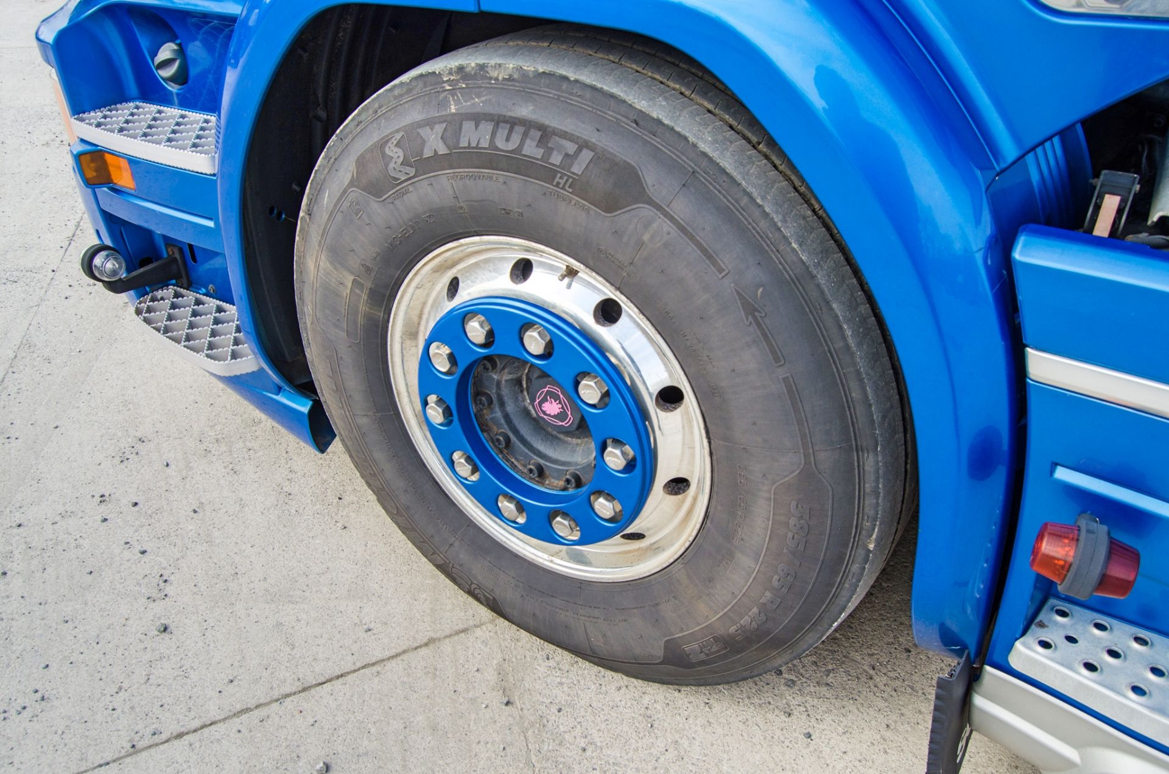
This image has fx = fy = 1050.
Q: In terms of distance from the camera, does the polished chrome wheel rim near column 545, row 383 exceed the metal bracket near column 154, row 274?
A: no
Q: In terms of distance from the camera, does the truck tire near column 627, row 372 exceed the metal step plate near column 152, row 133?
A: no
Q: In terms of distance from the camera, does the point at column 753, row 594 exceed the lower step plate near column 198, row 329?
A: no
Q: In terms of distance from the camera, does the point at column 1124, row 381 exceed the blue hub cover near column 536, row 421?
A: no
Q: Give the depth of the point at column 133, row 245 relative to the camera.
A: 214.2 cm
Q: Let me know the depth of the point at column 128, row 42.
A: 204.3 cm
